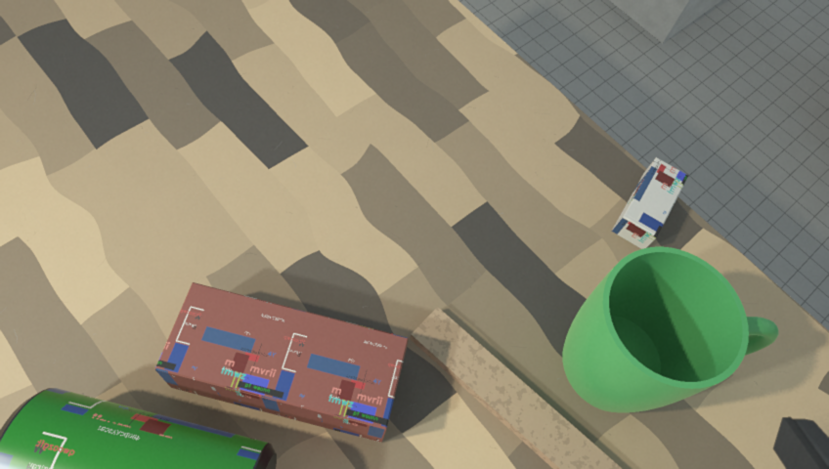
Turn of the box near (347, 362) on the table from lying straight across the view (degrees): 13
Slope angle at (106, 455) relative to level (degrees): 11
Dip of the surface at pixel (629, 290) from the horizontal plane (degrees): 85
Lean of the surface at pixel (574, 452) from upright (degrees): 90
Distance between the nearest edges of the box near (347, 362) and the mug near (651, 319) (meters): 0.10
